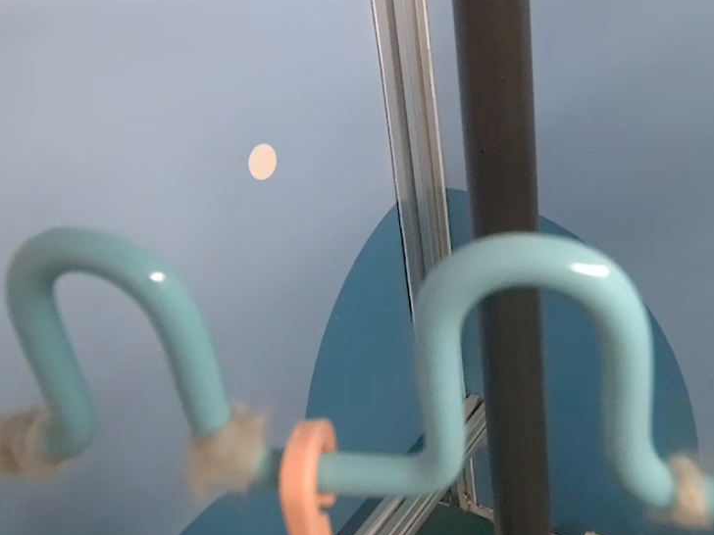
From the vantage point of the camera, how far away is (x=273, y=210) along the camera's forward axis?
0.479 meters

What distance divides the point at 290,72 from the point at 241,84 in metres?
0.044

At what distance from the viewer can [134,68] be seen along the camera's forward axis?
380 millimetres

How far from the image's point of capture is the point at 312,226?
0.514m

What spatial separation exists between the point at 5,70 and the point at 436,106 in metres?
0.327

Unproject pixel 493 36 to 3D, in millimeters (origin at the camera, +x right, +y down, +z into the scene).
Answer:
(37, -58, 168)

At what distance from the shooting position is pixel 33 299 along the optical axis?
92mm

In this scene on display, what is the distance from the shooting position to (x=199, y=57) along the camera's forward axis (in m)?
0.411

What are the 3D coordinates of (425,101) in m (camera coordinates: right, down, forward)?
(0.062, -0.134, 0.554)

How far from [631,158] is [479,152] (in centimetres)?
33.2

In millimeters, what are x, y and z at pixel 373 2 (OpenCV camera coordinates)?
(16, -201, 519)

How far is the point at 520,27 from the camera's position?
16.8 centimetres

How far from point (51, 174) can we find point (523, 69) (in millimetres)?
269

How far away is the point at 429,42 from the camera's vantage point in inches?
20.87

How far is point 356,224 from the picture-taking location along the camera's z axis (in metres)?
0.555

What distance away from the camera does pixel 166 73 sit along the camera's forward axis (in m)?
0.396
